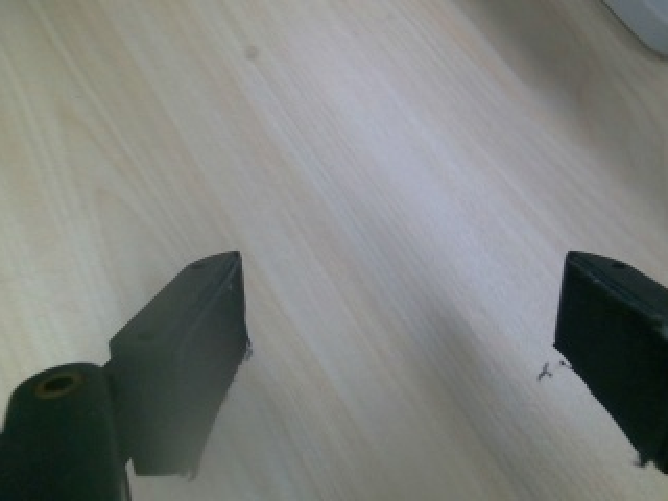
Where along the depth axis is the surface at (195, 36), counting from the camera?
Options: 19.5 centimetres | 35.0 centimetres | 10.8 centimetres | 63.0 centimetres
19.5 centimetres

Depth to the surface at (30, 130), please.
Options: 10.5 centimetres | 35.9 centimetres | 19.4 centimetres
19.4 centimetres

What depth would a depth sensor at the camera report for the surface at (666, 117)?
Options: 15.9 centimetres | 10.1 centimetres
15.9 centimetres

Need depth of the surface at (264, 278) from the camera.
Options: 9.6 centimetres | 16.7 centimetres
16.7 centimetres

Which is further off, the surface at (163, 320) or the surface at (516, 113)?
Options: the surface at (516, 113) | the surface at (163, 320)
the surface at (516, 113)

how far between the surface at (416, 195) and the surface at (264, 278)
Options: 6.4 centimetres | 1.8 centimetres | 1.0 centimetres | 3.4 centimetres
6.4 centimetres

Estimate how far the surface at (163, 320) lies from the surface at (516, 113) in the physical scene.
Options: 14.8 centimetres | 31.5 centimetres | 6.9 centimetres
14.8 centimetres

